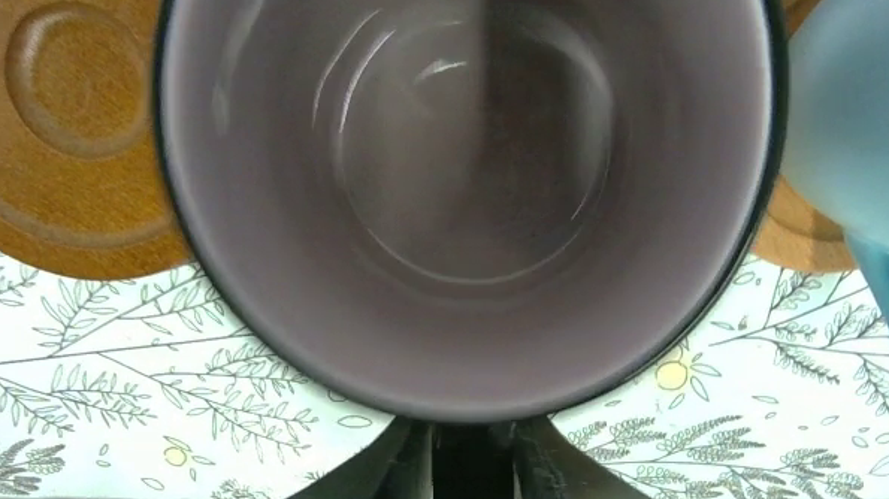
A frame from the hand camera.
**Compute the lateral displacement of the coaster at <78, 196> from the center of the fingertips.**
113 mm left.

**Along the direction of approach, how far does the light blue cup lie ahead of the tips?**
About 18 mm.

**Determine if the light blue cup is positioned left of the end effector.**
No.

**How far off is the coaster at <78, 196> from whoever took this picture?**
About 166 mm.

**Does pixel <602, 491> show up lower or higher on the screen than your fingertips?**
Lower.

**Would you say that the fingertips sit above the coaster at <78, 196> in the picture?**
No.

